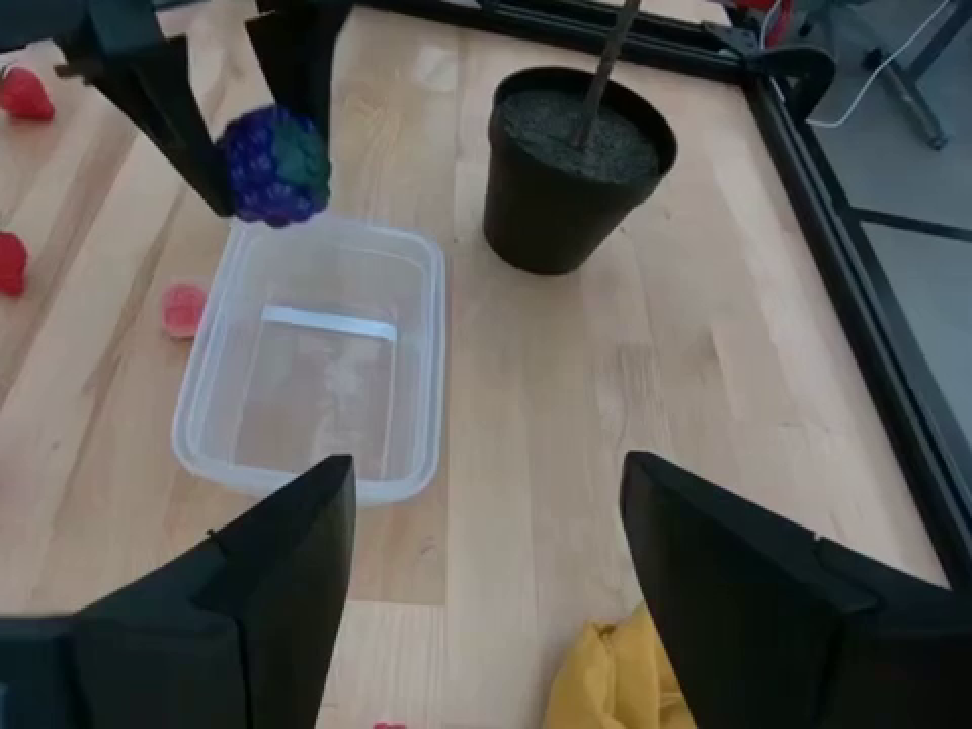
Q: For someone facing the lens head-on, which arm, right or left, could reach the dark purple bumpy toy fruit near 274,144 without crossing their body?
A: right
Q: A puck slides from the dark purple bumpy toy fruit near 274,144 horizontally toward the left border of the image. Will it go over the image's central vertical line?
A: no
